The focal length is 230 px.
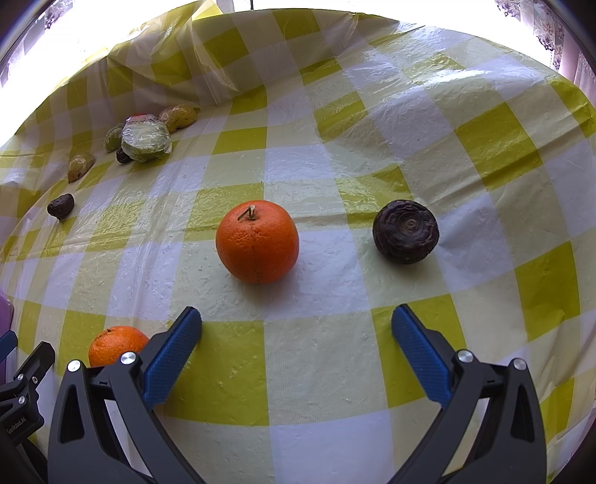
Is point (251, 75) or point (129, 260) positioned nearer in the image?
point (129, 260)

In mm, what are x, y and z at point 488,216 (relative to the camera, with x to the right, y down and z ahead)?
(132, -20, 117)

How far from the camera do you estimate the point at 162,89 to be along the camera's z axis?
0.254 meters

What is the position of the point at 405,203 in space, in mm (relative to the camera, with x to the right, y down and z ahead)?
(65, -25, 127)

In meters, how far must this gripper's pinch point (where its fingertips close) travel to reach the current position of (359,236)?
0.061

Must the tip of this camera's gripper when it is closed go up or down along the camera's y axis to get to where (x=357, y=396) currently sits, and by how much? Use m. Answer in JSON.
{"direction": "down", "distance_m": 0.036}

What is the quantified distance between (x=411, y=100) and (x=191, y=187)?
207mm

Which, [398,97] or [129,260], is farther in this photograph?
[398,97]

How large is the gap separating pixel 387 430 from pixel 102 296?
0.196m

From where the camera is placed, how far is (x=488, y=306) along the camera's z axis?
0.362 ft

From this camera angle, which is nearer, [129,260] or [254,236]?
[254,236]

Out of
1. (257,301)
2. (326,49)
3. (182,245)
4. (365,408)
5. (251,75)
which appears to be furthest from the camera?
(251,75)

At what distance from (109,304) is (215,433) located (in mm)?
110

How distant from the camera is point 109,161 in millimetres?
238

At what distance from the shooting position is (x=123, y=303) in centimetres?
11.7

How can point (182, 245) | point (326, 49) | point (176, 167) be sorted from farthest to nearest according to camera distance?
point (326, 49)
point (176, 167)
point (182, 245)

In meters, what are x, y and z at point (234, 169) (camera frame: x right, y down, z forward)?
(-0.056, -0.068, 0.193)

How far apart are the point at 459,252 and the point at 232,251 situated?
0.477 ft

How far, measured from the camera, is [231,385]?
94mm

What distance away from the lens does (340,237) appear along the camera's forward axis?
147mm

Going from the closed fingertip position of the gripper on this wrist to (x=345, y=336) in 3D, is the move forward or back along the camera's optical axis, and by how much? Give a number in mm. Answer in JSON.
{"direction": "back", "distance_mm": 20}

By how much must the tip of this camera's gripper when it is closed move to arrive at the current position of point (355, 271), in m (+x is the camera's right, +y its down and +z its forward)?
(0.033, -0.021, 0.002)

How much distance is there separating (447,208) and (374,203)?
57 millimetres

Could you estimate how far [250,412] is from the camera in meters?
0.087

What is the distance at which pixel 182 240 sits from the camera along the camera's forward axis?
5.79 inches

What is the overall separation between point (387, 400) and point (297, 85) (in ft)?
1.127

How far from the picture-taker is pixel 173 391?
0.293 ft
